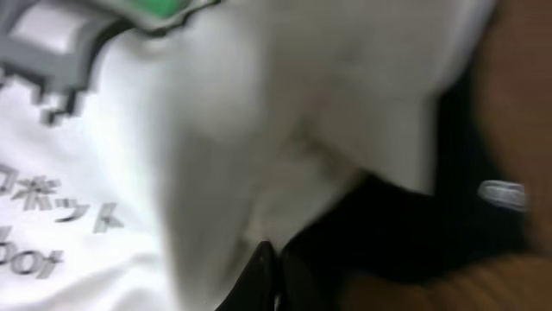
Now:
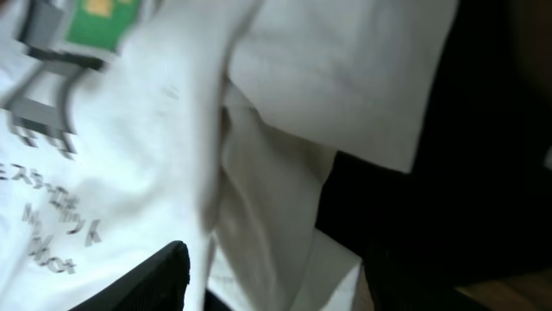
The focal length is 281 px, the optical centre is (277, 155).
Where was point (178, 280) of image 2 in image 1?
on the gripper
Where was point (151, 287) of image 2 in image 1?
on the gripper
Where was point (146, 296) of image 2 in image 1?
on the gripper
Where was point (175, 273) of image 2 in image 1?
on the gripper
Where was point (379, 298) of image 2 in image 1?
on the gripper
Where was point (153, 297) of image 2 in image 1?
on the gripper
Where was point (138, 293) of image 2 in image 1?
on the gripper
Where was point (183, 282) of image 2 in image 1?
on the gripper
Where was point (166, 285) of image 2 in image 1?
on the gripper
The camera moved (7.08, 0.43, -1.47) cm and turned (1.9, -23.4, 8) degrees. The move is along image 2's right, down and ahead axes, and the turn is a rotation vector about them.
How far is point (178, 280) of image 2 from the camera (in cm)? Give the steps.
Same point in image 1: it moves with the camera, so can't triangulate
Depth ≈ 8.8 cm
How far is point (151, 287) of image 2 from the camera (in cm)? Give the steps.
Same point in image 1: it moves with the camera, so can't triangulate
Depth ≈ 6.9 cm
